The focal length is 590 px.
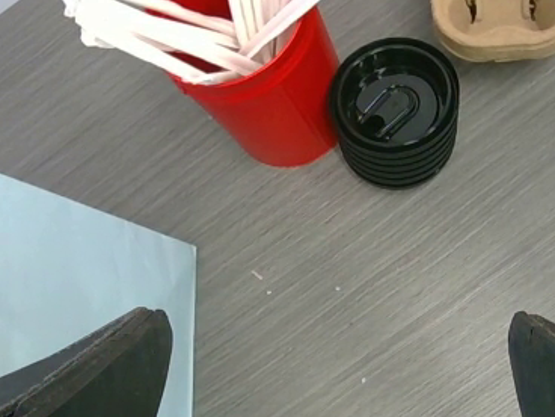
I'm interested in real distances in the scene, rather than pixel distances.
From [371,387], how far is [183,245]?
0.604ft

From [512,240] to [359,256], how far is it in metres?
0.117

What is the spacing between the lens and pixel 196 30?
38.8 centimetres

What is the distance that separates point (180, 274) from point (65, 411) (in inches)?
14.83

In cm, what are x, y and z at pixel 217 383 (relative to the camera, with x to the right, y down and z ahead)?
(-4.7, 13.8, 47.0)

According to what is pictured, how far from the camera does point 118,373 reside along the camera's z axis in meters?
0.118

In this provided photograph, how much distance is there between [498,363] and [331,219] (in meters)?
0.169

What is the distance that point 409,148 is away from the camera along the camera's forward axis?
386 millimetres

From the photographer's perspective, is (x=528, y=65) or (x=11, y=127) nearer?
(x=528, y=65)

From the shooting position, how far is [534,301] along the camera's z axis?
0.414 m

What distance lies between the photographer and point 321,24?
0.396m

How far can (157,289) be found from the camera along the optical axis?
43.2 cm

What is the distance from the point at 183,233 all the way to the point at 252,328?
0.334 ft

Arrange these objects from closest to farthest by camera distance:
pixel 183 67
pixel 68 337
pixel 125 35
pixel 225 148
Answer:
1. pixel 68 337
2. pixel 125 35
3. pixel 183 67
4. pixel 225 148

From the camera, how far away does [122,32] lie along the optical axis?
13.50 inches

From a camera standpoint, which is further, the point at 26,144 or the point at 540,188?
the point at 26,144

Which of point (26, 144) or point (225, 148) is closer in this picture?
point (225, 148)

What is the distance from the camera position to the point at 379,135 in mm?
411

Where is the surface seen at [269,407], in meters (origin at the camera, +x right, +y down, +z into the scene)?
(-0.006, 0.153, 0.454)

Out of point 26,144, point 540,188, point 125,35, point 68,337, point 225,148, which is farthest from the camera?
point 26,144

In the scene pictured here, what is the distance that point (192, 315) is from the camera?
1.586 feet

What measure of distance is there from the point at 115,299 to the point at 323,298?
0.161m

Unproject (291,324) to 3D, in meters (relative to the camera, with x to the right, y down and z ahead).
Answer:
(0.012, 0.091, 0.464)
